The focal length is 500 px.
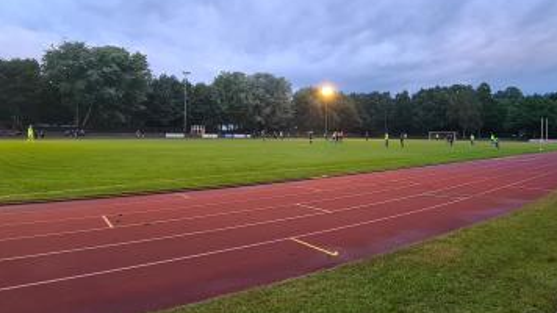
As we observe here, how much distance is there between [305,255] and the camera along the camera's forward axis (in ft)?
28.9

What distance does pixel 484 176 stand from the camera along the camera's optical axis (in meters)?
22.5

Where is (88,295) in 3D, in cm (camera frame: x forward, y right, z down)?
(710, -255, 185)

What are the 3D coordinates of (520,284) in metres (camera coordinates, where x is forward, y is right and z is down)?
(6.31, 3.12, 1.64)

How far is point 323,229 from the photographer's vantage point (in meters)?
11.0

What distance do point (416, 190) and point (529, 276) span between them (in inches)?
429

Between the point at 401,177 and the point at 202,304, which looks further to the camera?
the point at 401,177

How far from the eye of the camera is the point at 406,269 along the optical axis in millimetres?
6971

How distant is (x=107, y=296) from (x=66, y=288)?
2.55 feet

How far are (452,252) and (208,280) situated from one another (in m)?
3.80

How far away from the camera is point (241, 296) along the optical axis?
6176 mm

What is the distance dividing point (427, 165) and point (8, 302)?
970 inches

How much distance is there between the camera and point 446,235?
919 centimetres

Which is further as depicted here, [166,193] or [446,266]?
[166,193]

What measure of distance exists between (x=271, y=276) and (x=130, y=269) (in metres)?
2.27

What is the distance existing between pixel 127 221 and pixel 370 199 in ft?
23.2

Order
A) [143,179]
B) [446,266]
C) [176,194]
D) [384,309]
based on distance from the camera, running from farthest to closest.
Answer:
1. [143,179]
2. [176,194]
3. [446,266]
4. [384,309]

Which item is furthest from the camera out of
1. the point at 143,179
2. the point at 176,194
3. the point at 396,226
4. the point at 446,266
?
the point at 143,179

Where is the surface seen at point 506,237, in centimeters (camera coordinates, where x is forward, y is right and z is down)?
(896, 419, 148)

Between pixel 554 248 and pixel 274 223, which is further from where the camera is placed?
pixel 274 223

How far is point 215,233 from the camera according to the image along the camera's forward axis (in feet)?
34.7

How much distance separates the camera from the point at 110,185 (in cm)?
1855

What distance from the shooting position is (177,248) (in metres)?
9.48
